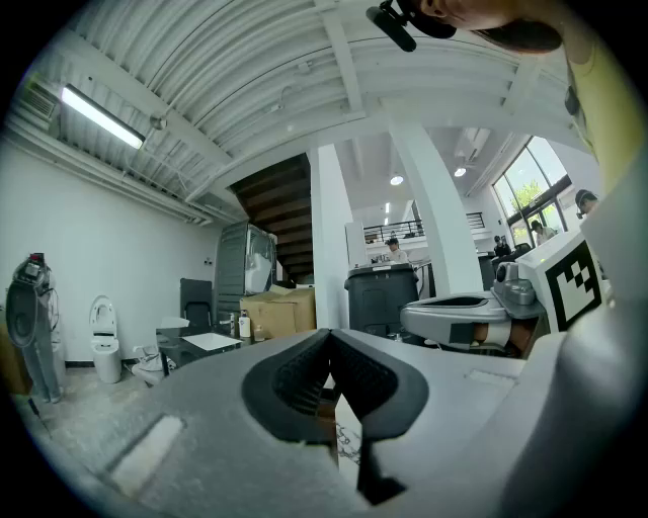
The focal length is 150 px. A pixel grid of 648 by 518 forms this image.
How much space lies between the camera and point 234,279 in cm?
148.6

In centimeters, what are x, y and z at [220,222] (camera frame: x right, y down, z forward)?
(-235.8, -77.2, 297.3)

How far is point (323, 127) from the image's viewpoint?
1.221m

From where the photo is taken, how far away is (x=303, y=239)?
8.363 ft

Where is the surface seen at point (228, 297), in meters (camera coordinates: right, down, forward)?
(-1.064, 0.453, 1.472)

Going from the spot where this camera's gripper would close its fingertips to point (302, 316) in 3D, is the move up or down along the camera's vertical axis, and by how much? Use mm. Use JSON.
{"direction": "down", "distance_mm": 345}

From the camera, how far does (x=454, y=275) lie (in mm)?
668

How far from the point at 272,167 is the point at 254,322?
1.934 m

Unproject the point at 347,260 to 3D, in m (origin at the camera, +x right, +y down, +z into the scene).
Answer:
(0.299, 0.054, 2.072)

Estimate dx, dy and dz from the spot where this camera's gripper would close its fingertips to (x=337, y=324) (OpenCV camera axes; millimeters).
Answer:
(91, 521, 1117)

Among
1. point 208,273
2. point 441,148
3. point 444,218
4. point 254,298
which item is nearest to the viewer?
point 444,218

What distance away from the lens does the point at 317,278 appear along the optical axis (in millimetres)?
1149

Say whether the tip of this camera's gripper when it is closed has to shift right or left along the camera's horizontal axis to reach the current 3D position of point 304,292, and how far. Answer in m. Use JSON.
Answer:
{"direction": "left", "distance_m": 0.189}

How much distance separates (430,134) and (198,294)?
6545 millimetres

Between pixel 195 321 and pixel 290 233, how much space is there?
7.692ft

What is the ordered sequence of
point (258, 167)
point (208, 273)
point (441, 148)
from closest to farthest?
point (258, 167) < point (208, 273) < point (441, 148)

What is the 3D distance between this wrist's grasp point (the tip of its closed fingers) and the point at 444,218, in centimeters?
96.2

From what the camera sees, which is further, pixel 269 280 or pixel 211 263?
pixel 211 263

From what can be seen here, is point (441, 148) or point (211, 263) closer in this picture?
point (211, 263)

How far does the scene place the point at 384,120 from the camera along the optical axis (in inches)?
43.63

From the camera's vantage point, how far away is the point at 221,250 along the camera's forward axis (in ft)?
5.377

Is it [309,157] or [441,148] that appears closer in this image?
[309,157]

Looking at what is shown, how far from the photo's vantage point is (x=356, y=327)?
3.511ft

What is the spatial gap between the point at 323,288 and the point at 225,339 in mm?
810

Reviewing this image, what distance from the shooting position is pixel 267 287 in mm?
1704

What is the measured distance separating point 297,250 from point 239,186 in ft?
4.795

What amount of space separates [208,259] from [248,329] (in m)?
2.643
